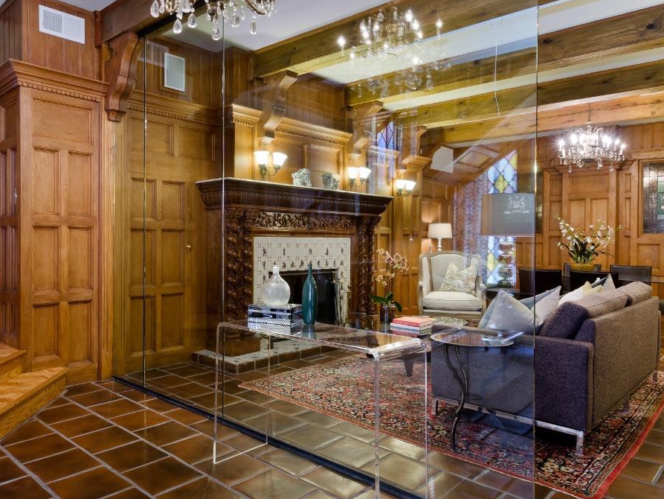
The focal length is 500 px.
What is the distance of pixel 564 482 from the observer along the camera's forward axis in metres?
2.72

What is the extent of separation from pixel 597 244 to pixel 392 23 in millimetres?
6057

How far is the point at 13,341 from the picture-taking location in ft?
12.2

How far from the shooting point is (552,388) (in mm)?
3102

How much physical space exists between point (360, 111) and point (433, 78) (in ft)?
2.32

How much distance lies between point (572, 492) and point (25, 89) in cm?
433

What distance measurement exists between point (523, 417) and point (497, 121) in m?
1.29

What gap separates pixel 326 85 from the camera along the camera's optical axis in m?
3.72

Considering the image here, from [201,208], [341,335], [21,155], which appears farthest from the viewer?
[201,208]

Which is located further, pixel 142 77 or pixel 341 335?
pixel 142 77

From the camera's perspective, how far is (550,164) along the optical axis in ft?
28.0

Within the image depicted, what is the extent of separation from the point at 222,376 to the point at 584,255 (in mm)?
5660

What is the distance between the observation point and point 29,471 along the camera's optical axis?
2.53 meters

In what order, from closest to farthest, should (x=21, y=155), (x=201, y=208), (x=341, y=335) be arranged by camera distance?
(x=341, y=335), (x=21, y=155), (x=201, y=208)

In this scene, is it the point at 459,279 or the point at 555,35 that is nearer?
the point at 459,279

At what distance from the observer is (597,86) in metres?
6.12

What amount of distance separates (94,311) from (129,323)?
32cm

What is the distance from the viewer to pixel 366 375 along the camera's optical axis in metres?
4.16

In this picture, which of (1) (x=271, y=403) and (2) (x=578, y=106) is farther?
(2) (x=578, y=106)

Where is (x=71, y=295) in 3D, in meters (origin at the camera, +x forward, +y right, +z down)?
(3.93, -2.14, 0.37)

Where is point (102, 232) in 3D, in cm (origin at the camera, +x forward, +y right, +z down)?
(408, -195, -14)

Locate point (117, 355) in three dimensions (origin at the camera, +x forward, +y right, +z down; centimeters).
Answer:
(423, -186, 91)

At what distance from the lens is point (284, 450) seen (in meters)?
3.00
